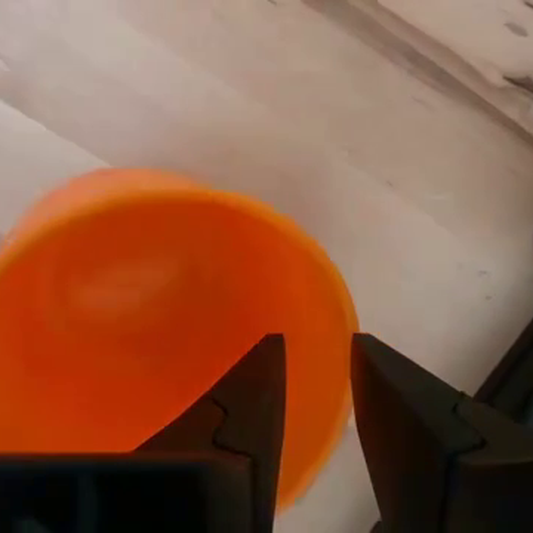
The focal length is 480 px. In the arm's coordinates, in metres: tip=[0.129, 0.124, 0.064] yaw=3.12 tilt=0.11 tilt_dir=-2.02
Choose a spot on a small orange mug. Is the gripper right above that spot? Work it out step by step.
Small orange mug: at (150, 271)
Spot straight below the gripper: (324, 351)
Gap right in the image ≈ -0.053 m
Gap up in the image ≈ 0.002 m
Image right, in the arm's axes = (cos(yaw), sin(yaw)) = (cos(3.12), sin(3.12)) = (-1.000, 0.022)
Image up, in the arm's axes = (-sin(yaw), cos(yaw)) = (-0.022, -1.000)
Move = gap right × image right + gap up × image up = -0.053 × (-1.000, 0.022) + 0.002 × (-0.022, -1.000) = (0.053, -0.003) m
Goal = tip + move = (0.129, 0.124) + (0.053, -0.003) = (0.182, 0.121) m
Distance to move = √(0.053² + (-0.003)²) = 0.053 m
Lined up (within 0.02 m)? 0.053 ≥ 0.02, so no
